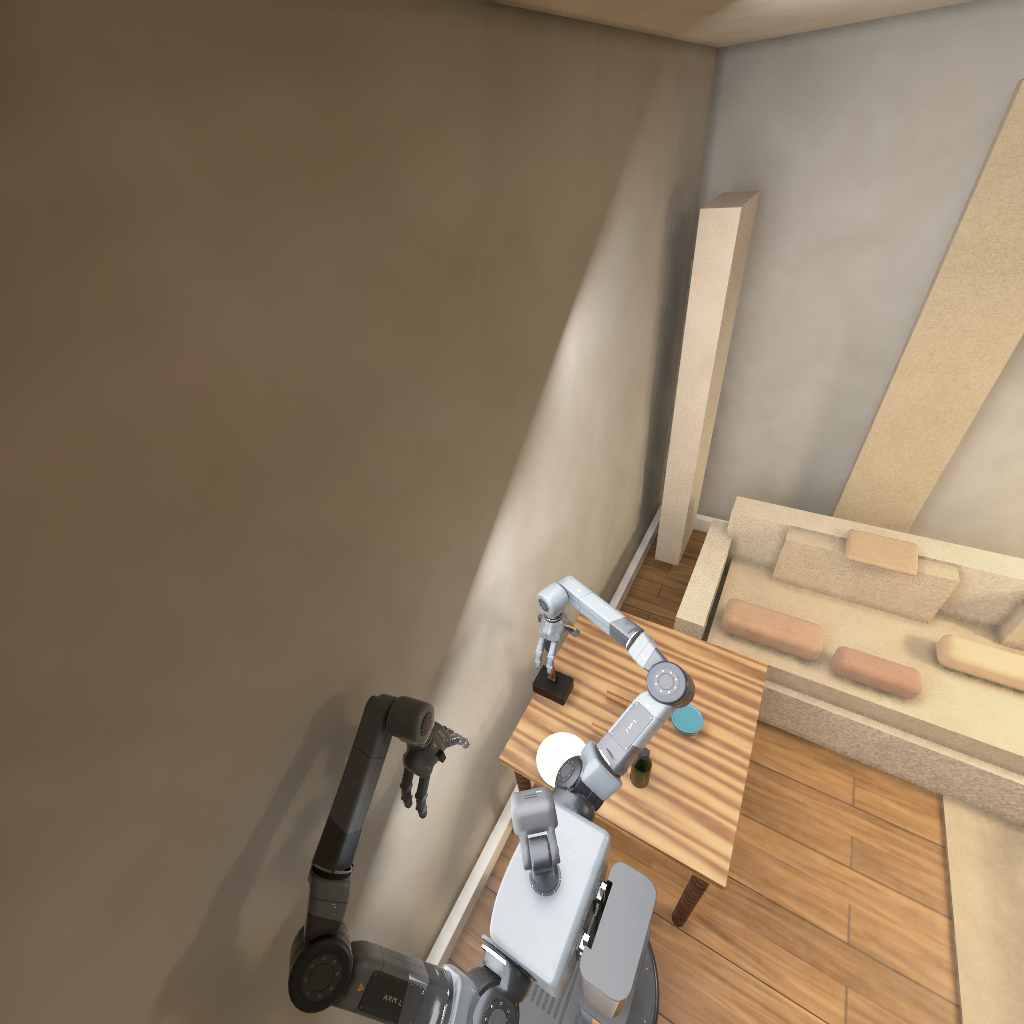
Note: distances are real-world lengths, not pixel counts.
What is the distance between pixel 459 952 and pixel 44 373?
2.510 m

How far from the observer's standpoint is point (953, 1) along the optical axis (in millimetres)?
1718

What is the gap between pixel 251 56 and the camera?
586 millimetres

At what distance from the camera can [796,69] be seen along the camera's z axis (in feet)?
6.903

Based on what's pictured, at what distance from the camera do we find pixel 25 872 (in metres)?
0.598

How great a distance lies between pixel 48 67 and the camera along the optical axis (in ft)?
1.462

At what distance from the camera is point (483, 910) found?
6.783 ft

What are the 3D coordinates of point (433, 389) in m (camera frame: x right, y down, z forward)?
(-0.177, -0.276, 1.047)

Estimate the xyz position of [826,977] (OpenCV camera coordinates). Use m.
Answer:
(1.221, 1.808, 1.805)

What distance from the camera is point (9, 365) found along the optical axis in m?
0.473

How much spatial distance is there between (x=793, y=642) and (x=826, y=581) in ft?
1.692

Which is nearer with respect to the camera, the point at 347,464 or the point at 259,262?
the point at 259,262

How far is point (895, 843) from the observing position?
82.65 inches

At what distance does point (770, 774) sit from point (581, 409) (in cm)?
209.3

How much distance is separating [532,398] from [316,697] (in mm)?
1012

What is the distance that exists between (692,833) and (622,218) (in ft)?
7.026

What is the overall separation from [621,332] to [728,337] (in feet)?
3.256

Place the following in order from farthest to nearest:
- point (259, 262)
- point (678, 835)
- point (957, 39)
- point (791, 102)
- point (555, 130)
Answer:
point (791, 102) > point (957, 39) > point (678, 835) > point (555, 130) > point (259, 262)

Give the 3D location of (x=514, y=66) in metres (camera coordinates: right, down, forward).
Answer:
(0.005, -0.966, 1.008)

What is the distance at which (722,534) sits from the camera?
9.325 ft

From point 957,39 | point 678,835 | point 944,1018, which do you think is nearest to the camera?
point 678,835

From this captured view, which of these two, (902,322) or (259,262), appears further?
(902,322)

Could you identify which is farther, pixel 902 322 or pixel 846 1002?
pixel 902 322
